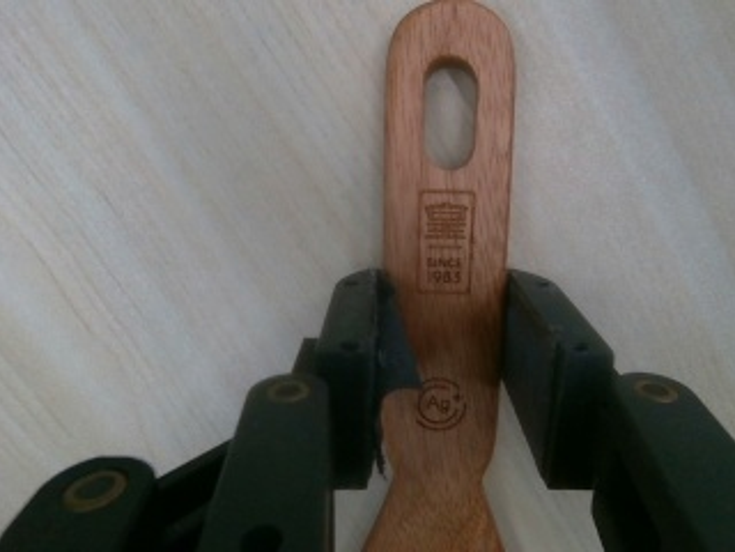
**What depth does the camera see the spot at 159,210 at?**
That's 4.7 inches.

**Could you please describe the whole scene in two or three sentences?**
A reddish-brown wooden handle with an oval slot and dark printed or engraved marks sits between two black gripper jaws. The jointed fingers of the gripper reach in from the lower left and lower right. Behind them is a pale surface with soft diagonal streaks like wood grain.

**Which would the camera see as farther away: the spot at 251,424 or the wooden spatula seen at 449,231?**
The wooden spatula seen at 449,231.

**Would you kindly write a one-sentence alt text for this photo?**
A black gripper's jaws on either side of a wooden handle with a slot at its end, above a pale, streaked surface.

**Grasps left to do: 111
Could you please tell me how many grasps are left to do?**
111 grasps

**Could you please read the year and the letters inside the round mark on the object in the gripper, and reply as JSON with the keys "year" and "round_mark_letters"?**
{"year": "1983", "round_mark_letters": "Ag"}

